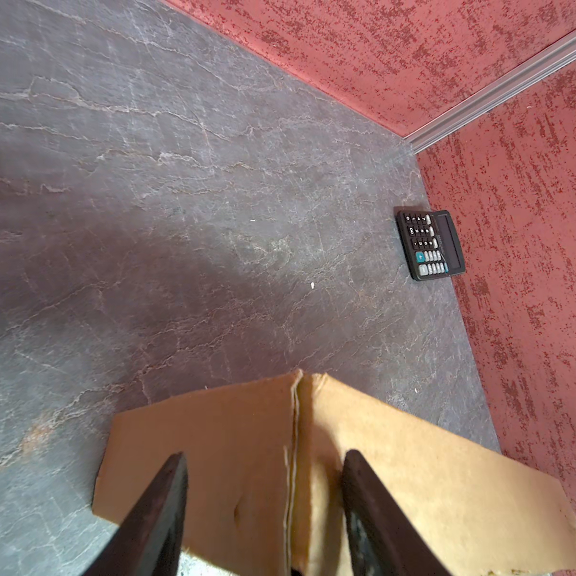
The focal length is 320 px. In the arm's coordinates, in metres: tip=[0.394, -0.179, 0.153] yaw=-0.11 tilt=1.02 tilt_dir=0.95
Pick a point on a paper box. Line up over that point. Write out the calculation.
Paper box: pixel (265, 437)
Spot straight below the gripper: (261, 473)
Error right in the picture ~ 0.003 m
Error up in the picture ~ 0.009 m
Picture right, in the arm's axes = (cos(yaw), sin(yaw)) = (cos(-0.11), sin(-0.11)) = (0.994, -0.110)
Picture up, in the arm's axes = (-sin(yaw), cos(yaw)) = (0.110, 0.994)
Move = error right * picture right + error up * picture up = 0.003 * (0.994, -0.110) + 0.009 * (0.110, 0.994) = (0.004, 0.009) m
Target = tip + move = (0.394, -0.179) + (0.004, 0.009) = (0.398, -0.170) m
Distance to move = sqrt(0.004**2 + 0.009**2) = 0.010 m
Already lined up (within 0.02 m)? 0.010 < 0.02, so yes
